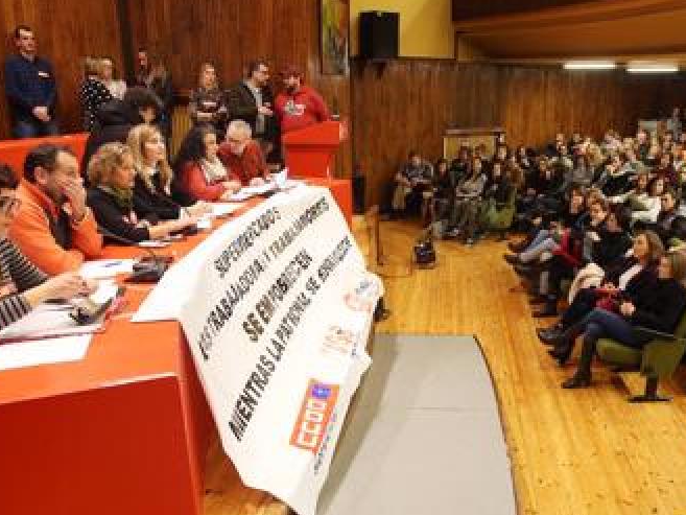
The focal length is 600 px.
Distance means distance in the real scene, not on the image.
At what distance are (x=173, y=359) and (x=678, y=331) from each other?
332 centimetres

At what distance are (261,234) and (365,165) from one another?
24.7 ft

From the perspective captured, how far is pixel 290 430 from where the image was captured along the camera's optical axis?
8.00 feet

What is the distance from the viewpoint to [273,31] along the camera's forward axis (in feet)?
23.1

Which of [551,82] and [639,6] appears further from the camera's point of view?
[551,82]

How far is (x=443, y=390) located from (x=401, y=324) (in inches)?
59.8

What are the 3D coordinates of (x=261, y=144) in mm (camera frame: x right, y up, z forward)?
(-727, 1078, 5948)

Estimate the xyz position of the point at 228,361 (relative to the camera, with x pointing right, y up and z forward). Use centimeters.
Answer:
(-40, -38, 229)

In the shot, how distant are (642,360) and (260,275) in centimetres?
271

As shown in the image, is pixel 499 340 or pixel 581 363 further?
pixel 499 340

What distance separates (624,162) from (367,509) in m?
7.22

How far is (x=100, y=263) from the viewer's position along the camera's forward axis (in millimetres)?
2852

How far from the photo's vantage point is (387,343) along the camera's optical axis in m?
4.69

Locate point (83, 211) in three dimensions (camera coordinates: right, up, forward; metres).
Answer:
(-1.14, 0.21, 2.98)

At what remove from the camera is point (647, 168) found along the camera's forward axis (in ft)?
25.3

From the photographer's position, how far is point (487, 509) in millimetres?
2571

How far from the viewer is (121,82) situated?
653 centimetres

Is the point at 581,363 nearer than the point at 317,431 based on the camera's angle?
No

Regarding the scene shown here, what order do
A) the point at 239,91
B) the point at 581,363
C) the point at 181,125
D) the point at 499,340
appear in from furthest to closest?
1. the point at 181,125
2. the point at 239,91
3. the point at 499,340
4. the point at 581,363

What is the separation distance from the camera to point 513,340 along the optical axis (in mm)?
5042

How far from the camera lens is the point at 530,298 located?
599 cm

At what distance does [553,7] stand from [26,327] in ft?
26.8

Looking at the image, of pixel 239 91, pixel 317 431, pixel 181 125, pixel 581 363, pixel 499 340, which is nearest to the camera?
pixel 317 431
